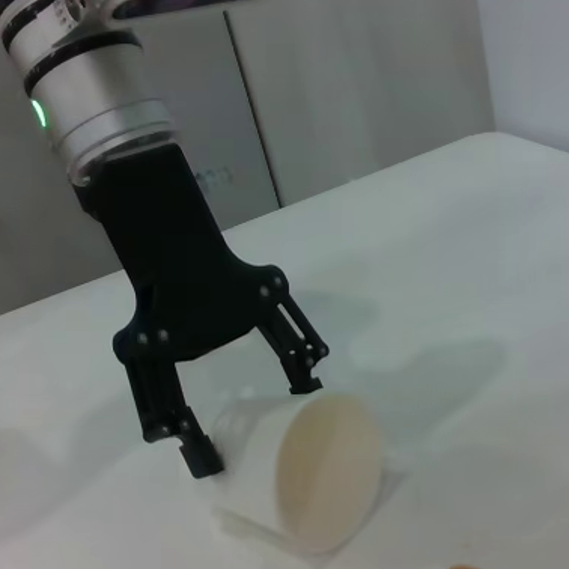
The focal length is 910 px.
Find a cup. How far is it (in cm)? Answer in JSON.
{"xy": [316, 482], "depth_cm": 45.4}
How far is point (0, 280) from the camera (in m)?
1.701
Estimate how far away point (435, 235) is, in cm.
70.5
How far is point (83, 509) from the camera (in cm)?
50.0
